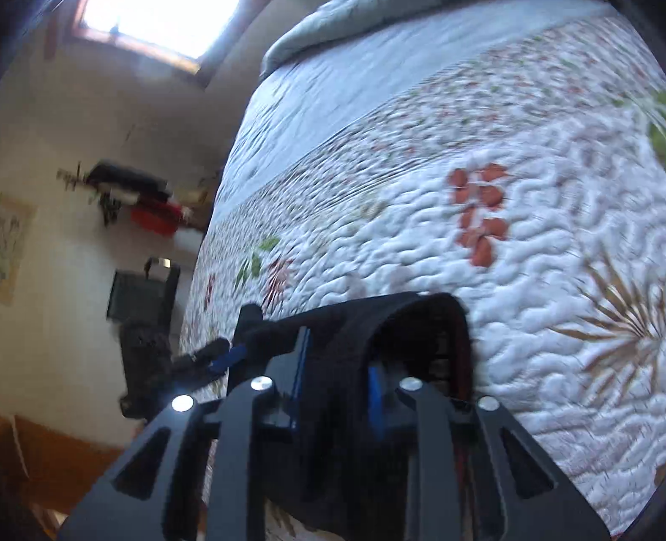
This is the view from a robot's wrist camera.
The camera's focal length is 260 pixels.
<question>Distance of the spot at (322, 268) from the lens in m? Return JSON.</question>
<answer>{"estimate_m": 0.274}</answer>
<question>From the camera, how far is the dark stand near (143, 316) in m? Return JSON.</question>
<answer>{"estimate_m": 1.667}</answer>
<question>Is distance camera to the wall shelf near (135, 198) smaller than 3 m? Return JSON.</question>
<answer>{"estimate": true}</answer>
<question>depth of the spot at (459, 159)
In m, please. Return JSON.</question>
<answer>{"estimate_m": 0.183}</answer>
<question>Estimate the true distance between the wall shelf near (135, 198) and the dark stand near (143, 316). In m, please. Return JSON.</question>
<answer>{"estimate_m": 0.938}</answer>
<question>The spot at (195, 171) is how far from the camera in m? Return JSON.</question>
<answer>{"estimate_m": 2.258}</answer>
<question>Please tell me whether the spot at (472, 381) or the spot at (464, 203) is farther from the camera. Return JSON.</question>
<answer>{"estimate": "spot at (464, 203)"}</answer>
